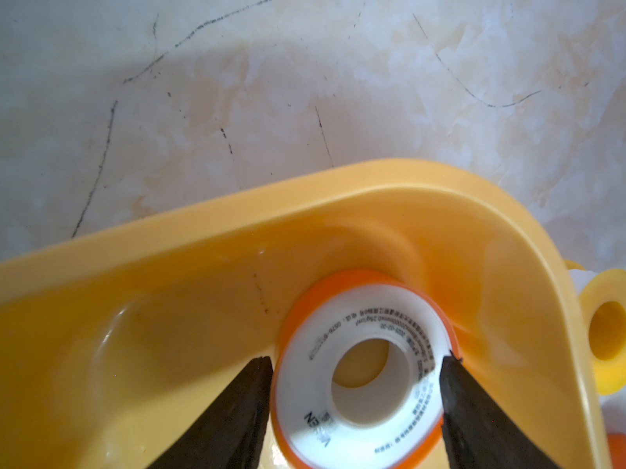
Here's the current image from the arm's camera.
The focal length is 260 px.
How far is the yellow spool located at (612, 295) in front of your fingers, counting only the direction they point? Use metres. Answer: 0.038 metres.
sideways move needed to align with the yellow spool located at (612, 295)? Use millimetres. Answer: Right: 128 millimetres.
